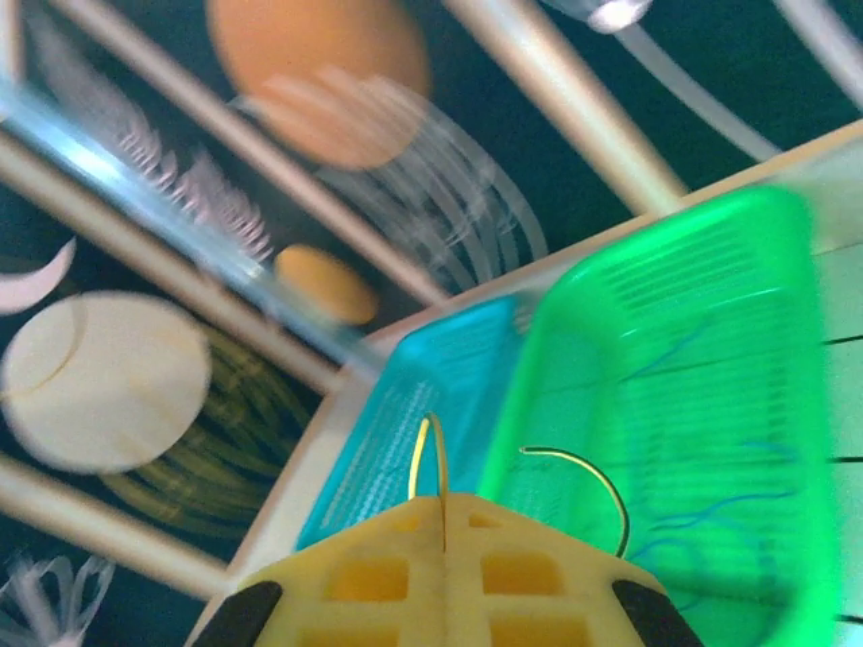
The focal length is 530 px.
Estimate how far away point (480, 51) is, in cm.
43.6
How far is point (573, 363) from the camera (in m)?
0.546
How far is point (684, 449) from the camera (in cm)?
44.5
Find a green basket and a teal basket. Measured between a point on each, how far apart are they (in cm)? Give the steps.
Green basket: at (672, 363), depth ≈ 51.1 cm
Teal basket: at (451, 370), depth ≈ 79.6 cm
Gap across the image ≈ 20.4 cm
Depth gap = 79.6 − 51.1 = 28.5 cm
Straight-line distance = √(gap across the image² + depth gap²) = √(20.4² + 28.5²) = 35.0 cm
